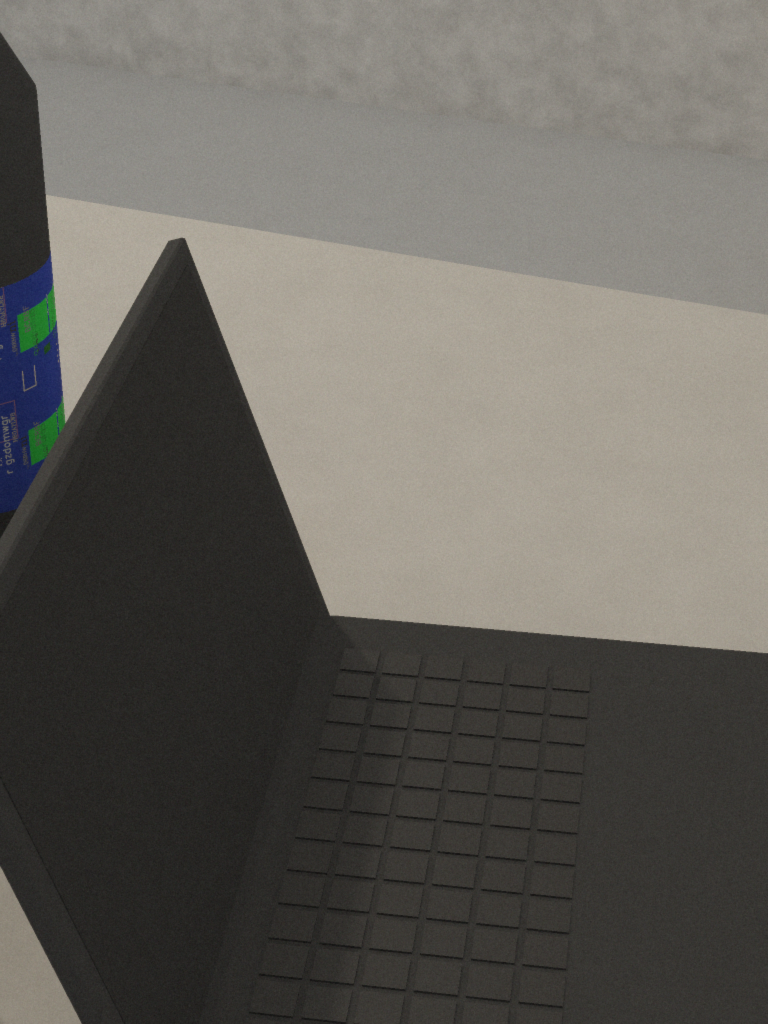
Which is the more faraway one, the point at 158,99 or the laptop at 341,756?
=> The point at 158,99
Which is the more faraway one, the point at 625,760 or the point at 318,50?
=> The point at 318,50
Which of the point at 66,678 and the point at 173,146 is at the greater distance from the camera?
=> The point at 173,146
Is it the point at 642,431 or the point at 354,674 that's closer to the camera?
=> The point at 354,674
